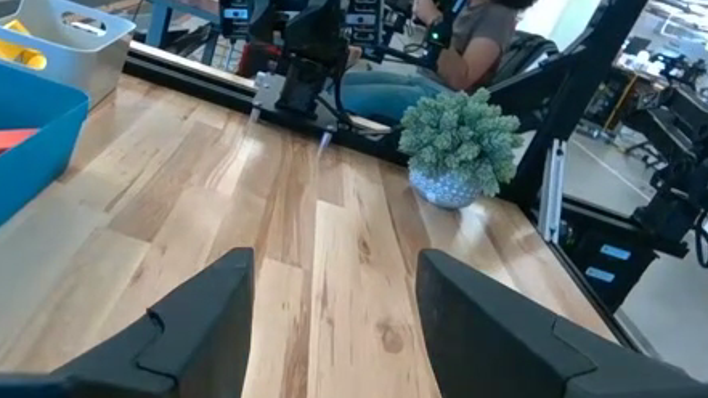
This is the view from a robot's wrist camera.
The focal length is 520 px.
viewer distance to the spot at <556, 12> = 153.8 in
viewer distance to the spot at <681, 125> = 34.8 in
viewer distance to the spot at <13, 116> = 16.7 in
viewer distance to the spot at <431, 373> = 15.2 in
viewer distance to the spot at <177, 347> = 2.5 in
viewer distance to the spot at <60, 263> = 13.1 in
